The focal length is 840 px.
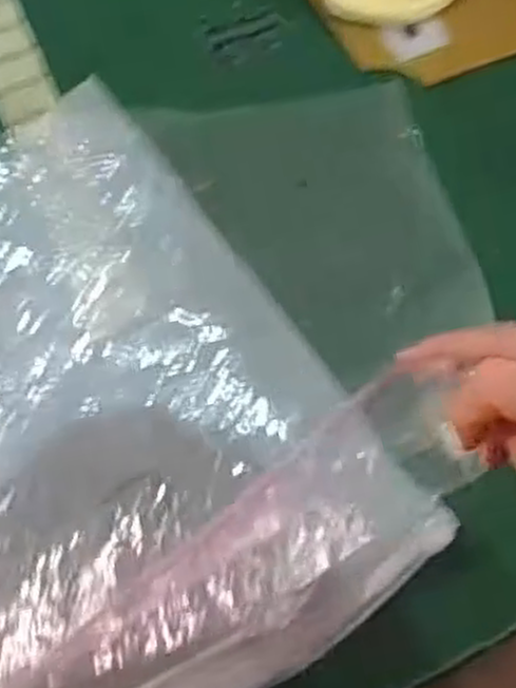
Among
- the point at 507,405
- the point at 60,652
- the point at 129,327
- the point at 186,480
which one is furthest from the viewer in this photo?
the point at 129,327

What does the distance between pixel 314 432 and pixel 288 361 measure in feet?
0.158

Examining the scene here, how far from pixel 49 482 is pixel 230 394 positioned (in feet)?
0.342

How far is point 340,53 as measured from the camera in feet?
1.958

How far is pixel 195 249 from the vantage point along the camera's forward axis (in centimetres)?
50.1

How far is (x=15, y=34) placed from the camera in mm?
624

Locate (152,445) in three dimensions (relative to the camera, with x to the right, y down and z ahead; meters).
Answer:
(-0.055, 0.053, 0.449)

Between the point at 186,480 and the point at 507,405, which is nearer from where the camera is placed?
the point at 507,405

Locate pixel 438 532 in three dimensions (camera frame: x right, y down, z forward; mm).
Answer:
(86, 89, 401)

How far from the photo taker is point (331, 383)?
1.449 ft

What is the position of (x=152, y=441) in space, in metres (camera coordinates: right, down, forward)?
(-0.055, 0.051, 0.450)

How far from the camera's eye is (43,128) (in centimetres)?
56.1

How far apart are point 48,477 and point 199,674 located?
127 mm

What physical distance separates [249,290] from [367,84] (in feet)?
0.661

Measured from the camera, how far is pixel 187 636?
404mm

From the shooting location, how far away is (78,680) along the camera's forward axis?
1.290 feet

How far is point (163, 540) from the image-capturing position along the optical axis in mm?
418

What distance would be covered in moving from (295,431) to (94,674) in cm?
14.4

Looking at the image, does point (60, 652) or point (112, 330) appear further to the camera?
point (112, 330)

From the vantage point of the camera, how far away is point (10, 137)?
0.563 m

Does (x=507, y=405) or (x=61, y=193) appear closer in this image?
(x=507, y=405)

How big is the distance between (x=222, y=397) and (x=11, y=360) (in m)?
0.133

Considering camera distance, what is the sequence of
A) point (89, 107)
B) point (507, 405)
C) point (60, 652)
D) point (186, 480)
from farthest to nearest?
point (89, 107), point (186, 480), point (60, 652), point (507, 405)
